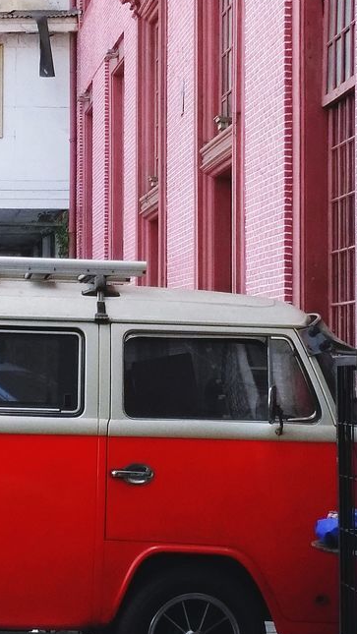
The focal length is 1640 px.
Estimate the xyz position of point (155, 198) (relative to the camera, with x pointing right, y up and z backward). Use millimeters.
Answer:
(-277, 1463, -20146)

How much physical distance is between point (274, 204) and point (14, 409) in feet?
16.5

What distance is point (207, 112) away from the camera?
16.8 meters

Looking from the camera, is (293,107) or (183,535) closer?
(183,535)

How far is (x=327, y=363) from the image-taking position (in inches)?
364

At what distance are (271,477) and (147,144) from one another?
12470mm

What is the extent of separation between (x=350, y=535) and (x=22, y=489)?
7.02 feet

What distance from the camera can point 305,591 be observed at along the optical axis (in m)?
9.01

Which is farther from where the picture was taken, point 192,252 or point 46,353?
point 192,252

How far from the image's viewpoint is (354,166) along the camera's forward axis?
39.2 feet

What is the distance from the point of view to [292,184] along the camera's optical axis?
13.2 m

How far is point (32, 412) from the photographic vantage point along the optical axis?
353 inches

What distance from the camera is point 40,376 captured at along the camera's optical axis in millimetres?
9042

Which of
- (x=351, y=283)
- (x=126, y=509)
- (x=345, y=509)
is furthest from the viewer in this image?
(x=351, y=283)

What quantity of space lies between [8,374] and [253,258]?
18.5 ft

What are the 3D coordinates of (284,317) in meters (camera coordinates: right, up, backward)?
(0.60, 0.00, -9.29)

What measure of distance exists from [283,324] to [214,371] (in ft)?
1.54

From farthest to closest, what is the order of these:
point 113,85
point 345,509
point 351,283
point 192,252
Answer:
point 113,85, point 192,252, point 351,283, point 345,509

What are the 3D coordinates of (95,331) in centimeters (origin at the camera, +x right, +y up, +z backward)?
(-46, -8, -908)

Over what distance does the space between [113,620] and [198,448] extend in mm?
1037

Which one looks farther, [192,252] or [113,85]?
[113,85]

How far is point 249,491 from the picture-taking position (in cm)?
898

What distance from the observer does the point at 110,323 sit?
29.9ft
